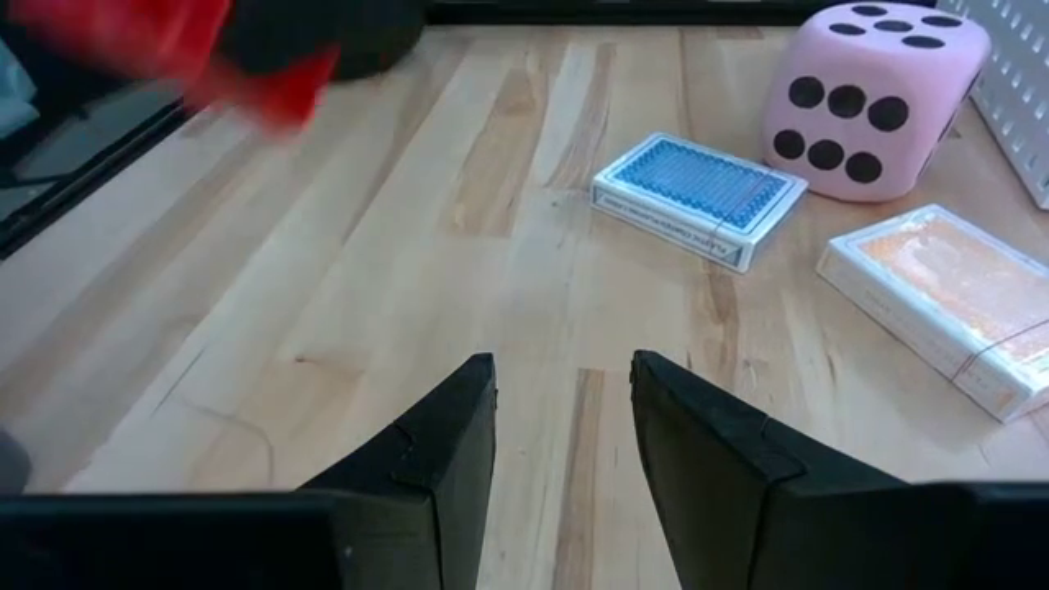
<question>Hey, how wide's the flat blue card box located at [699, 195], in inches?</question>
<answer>3.6 in.</answer>
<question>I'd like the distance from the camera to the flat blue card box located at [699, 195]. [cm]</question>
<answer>26.7 cm.</answer>
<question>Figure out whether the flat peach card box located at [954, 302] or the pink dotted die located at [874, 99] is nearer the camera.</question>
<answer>The flat peach card box.</answer>
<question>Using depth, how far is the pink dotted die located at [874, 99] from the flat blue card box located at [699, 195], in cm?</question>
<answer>8.9 cm.</answer>
